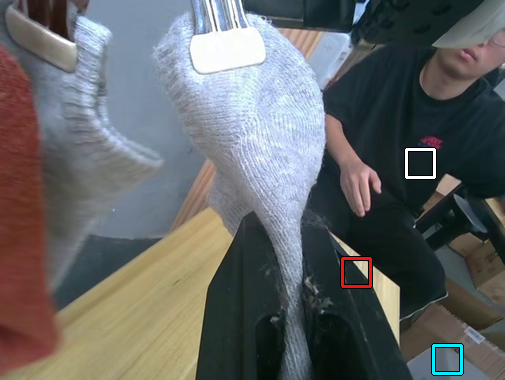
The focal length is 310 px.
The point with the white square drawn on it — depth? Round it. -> The camera is 87 centimetres from the point with the white square drawn on it.
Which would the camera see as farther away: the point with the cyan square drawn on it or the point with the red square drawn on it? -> Probably the point with the cyan square drawn on it.
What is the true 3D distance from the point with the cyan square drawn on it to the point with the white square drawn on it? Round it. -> Estimated: 62 centimetres.
